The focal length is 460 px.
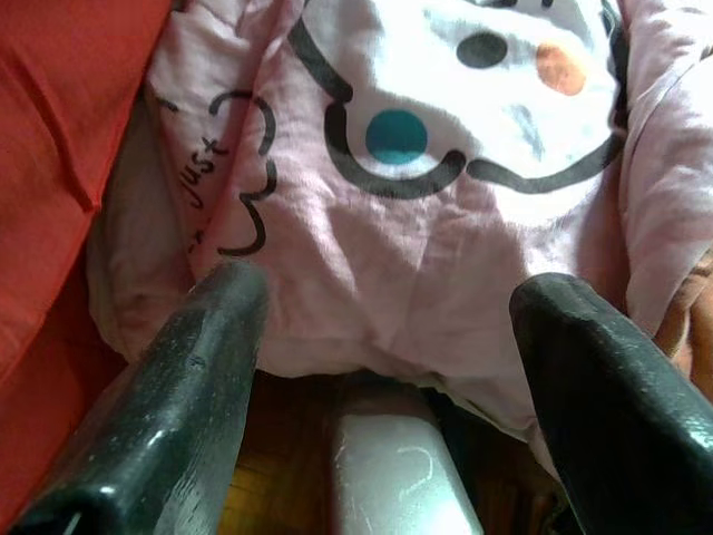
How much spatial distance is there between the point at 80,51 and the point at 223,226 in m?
0.091

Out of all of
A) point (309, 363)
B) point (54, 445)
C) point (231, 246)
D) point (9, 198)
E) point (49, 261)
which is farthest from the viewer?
point (54, 445)

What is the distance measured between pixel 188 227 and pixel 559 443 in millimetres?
232

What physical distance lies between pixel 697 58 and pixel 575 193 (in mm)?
79

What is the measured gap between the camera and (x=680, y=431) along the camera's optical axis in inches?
2.13

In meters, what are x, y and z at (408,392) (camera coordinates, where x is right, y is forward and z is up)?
(0.029, 0.268, -0.075)

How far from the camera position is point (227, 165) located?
0.242 metres

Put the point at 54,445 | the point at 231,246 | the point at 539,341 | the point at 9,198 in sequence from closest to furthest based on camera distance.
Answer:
the point at 539,341 → the point at 9,198 → the point at 231,246 → the point at 54,445

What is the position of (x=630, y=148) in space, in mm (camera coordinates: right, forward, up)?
(120, 196, 53)

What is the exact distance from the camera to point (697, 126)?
0.589 ft

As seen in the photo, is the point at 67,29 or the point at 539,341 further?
the point at 67,29

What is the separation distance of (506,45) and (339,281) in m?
0.138

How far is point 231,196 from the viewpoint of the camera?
0.217 metres

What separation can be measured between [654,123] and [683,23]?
60 mm

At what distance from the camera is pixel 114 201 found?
26.5 cm

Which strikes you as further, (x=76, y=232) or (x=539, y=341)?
(x=76, y=232)

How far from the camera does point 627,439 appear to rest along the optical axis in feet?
0.199

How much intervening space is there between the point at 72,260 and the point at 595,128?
251 millimetres

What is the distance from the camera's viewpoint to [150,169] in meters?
0.256

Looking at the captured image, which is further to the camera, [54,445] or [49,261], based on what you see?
[54,445]

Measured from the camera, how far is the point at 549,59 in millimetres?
213

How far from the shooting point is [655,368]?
0.202 feet

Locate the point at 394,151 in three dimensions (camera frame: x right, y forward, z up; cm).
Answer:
(1.6, 20.4, 5.3)
